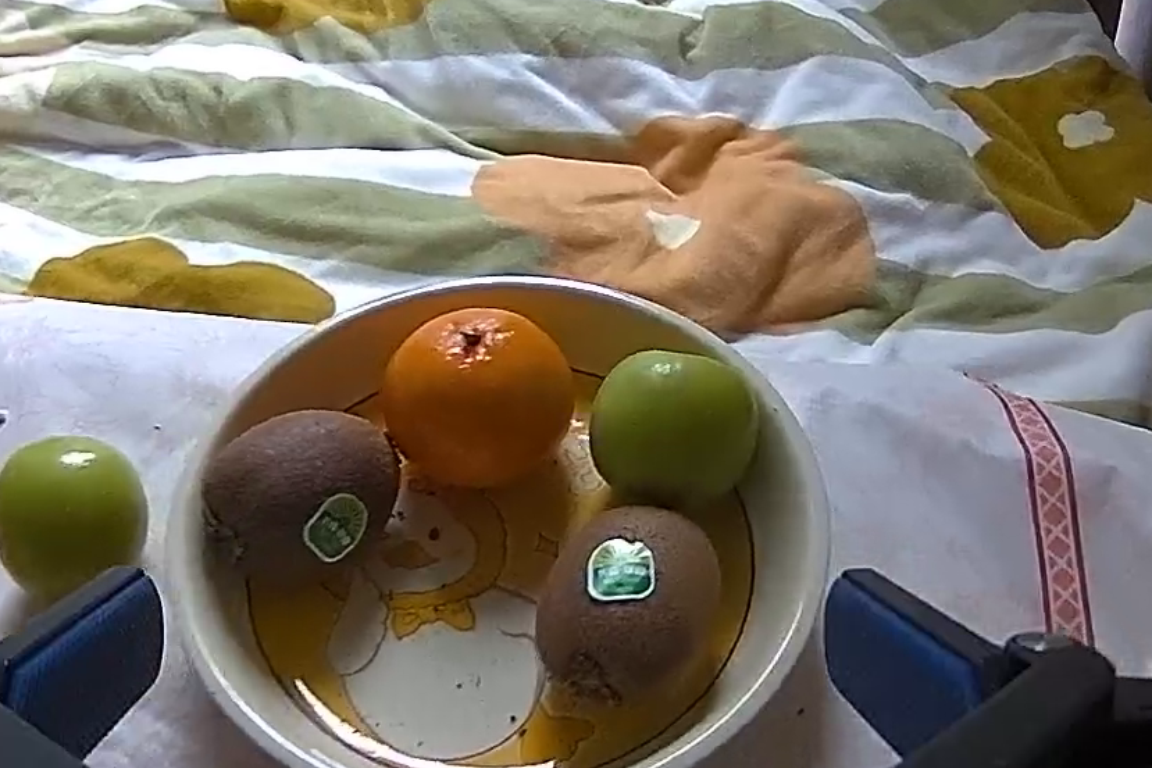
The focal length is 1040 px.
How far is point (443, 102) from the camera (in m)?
0.844
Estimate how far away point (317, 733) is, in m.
0.283
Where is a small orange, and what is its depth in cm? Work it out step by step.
Position in the image: (473, 397)
Edge pixels: (402, 451), (555, 342)
Span in the image = √((555 − 402)² + (451 − 342)²) = 188 px
Physical span ≈ 6.0 cm
Distance from the camera = focal length × physical span ÷ span in the image = 1040 × 6.0 ÷ 188 = 33.2 cm
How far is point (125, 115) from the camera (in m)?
0.868
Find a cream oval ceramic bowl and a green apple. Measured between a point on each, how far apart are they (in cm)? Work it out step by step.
Cream oval ceramic bowl: pixel (334, 365), depth ≈ 37.1 cm
Green apple: pixel (674, 422), depth ≈ 31.1 cm
Offset in the image plane ≈ 11.3 cm
Depth offset = 37.1 − 31.1 = 6.0 cm
Total distance = √(offset in the image plane² + depth offset²) = √(11.3² + 6.0²) = 12.8 cm
